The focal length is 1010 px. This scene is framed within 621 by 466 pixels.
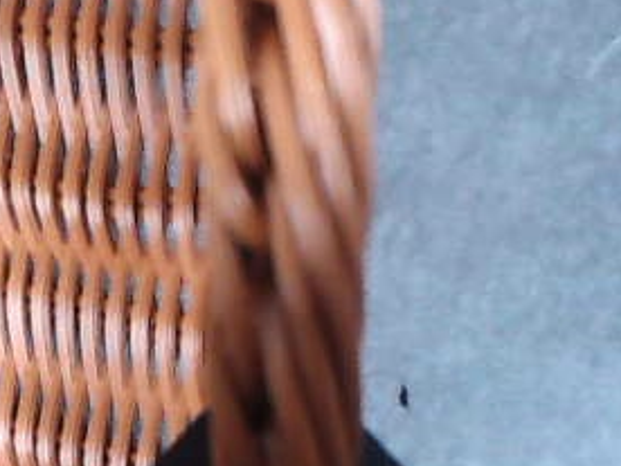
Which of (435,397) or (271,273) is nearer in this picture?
(271,273)

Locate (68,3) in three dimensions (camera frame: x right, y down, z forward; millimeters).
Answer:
(-39, -37, 164)

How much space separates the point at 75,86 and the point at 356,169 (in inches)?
3.62

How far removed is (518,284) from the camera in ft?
0.776

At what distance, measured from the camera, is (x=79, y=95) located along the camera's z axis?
0.165 meters

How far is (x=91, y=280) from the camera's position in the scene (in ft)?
0.557

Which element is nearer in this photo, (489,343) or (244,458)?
(244,458)

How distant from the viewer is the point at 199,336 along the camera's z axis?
0.532 feet

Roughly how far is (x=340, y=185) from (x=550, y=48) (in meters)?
0.152

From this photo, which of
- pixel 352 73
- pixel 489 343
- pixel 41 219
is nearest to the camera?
pixel 352 73

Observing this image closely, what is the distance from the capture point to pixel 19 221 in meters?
0.174

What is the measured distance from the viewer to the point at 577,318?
23.6 centimetres

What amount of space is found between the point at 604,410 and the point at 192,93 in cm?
13.6

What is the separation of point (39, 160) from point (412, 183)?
95 millimetres

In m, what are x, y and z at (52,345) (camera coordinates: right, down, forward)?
(-0.044, 0.019, 0.175)

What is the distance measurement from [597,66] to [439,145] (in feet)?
0.125

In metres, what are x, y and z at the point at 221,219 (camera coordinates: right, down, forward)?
(-0.008, -0.001, 0.089)

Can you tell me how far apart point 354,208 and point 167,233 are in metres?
0.080

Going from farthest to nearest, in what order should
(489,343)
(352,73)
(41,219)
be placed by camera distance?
1. (489,343)
2. (41,219)
3. (352,73)

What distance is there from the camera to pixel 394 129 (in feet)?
0.766

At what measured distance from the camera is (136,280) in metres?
0.166

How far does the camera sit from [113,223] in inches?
6.55
